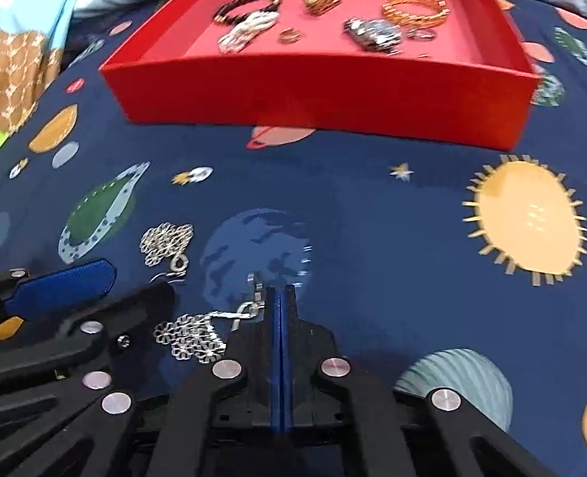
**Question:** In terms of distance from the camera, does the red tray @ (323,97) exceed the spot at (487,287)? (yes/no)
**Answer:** yes

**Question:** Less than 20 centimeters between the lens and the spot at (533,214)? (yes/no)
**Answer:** yes

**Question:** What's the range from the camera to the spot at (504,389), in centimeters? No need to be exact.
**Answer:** about 11 centimeters

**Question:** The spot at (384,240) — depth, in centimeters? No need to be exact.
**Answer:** about 15 centimeters

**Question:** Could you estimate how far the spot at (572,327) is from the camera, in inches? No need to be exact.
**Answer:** about 4 inches

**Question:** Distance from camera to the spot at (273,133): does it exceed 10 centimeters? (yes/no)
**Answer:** yes

